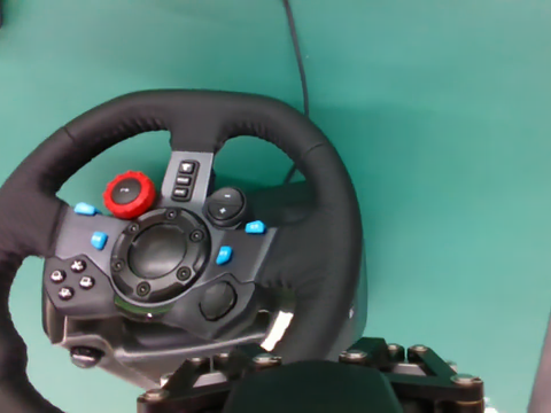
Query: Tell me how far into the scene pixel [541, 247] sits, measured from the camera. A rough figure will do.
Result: ~49 centimeters
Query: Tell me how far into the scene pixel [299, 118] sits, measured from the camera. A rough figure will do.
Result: ~37 centimeters
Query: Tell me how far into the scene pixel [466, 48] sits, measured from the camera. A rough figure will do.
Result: ~45 centimeters
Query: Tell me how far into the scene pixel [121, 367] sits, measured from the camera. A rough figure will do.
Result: ~45 centimeters
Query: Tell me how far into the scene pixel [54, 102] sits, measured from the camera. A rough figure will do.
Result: ~52 centimeters
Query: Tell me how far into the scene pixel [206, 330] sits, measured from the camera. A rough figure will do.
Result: ~33 centimeters
